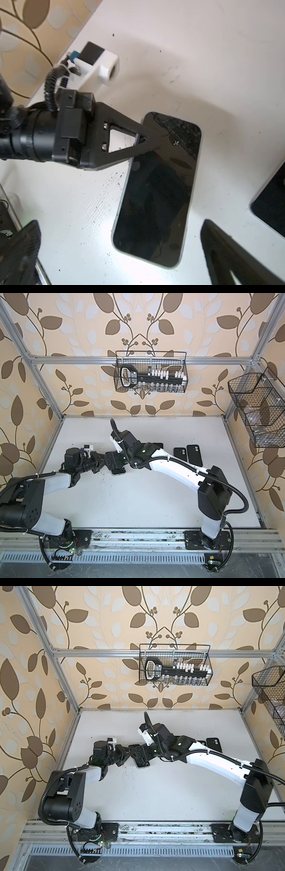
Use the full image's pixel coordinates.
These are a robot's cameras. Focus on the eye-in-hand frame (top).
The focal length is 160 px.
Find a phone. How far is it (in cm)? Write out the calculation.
Pixel: (155, 190)
Opposite edges: (125, 181), (190, 197)
Apparent span = √((190 − 125)² + (197 − 181)²) = 67 px
True span ≈ 7.2 cm
Distance = focal length × true span / apparent span = 160 × 7.2 / 67 = 17.2 cm
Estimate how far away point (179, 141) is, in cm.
18.6
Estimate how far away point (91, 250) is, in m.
0.290
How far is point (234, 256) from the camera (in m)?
0.068
